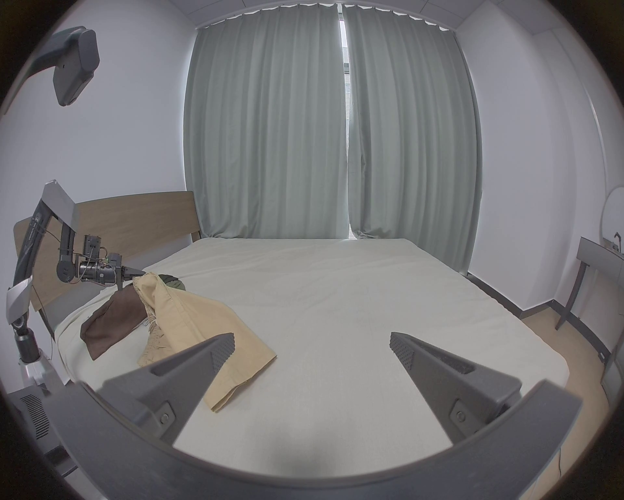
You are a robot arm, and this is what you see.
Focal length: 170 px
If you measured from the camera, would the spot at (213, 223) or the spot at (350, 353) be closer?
spot at (350, 353)
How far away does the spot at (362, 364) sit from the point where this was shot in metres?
0.34
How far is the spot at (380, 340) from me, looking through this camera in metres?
0.40
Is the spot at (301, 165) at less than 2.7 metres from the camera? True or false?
true
